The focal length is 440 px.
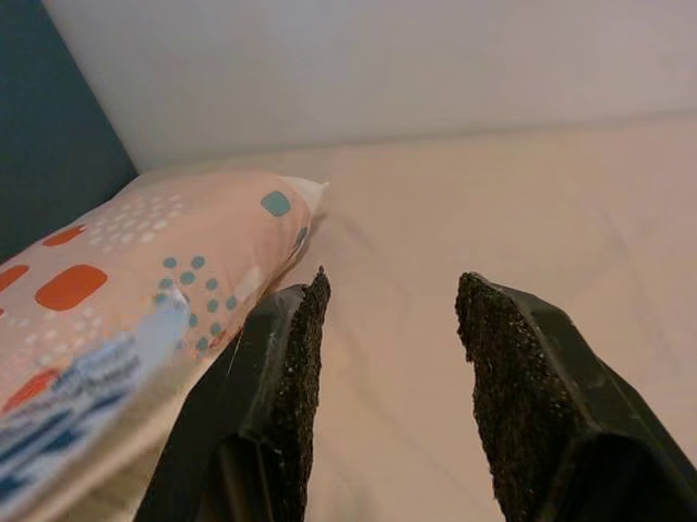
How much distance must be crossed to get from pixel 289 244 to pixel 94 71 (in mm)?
649

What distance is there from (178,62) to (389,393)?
0.761 m

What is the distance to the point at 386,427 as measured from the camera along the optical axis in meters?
0.428

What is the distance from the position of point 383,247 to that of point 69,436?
426mm

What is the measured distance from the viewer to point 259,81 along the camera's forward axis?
859mm

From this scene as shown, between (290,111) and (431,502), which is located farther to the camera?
(290,111)

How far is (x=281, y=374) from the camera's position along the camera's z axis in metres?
0.067

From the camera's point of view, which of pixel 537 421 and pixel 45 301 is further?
pixel 45 301

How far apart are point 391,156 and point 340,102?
0.149 m

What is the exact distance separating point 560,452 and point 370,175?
2.483ft

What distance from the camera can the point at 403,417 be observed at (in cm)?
43.2

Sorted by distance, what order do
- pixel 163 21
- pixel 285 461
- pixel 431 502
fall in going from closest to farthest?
pixel 285 461 → pixel 431 502 → pixel 163 21

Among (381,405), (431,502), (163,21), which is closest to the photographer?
(431,502)

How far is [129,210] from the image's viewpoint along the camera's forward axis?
0.539m

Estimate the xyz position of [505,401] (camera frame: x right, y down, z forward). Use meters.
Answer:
(0.028, 0.025, 0.079)

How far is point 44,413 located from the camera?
348mm

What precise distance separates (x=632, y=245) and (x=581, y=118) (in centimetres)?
37.7

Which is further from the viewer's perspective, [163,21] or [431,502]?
[163,21]

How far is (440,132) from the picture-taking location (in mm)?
873

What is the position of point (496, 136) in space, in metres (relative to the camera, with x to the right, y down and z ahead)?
(0.280, -0.235, 0.834)

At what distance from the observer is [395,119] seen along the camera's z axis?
0.869 meters

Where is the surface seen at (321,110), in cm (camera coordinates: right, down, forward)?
(-5.4, -29.9, 87.8)

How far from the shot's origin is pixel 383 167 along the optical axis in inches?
32.02
